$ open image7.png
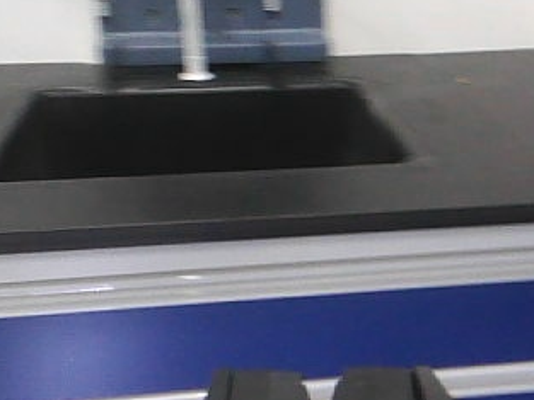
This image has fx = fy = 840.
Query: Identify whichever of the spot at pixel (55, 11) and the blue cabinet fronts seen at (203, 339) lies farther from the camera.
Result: spot at pixel (55, 11)
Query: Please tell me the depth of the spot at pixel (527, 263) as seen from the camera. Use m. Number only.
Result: 0.919
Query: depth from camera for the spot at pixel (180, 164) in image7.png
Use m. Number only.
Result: 1.357
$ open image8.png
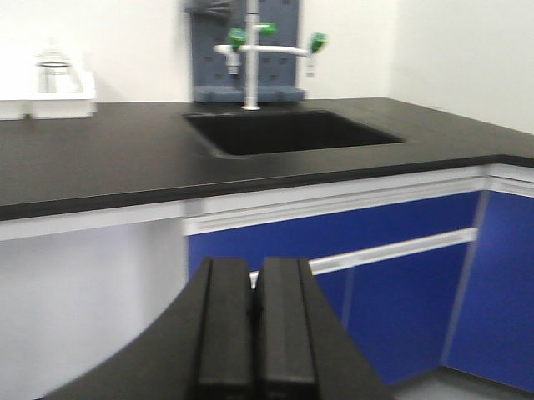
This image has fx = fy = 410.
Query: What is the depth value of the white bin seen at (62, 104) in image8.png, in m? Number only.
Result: 1.064
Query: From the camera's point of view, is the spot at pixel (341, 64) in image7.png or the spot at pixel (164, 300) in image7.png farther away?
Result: spot at pixel (341, 64) in image7.png
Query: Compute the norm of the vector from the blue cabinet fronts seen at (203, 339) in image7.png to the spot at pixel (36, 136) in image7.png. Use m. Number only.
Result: 0.494
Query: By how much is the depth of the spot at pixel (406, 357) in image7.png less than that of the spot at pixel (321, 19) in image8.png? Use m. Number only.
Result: 0.582
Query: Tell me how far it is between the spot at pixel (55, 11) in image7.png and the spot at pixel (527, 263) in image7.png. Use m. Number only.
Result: 0.967
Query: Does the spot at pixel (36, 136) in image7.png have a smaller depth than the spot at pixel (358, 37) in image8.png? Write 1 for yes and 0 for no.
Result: 1
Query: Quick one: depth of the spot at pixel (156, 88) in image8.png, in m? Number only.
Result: 1.358
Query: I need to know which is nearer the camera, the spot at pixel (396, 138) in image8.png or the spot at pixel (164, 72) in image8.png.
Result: spot at pixel (396, 138) in image8.png
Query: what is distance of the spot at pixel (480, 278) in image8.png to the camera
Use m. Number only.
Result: 1.111
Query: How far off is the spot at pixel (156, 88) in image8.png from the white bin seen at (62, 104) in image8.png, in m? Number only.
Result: 0.354
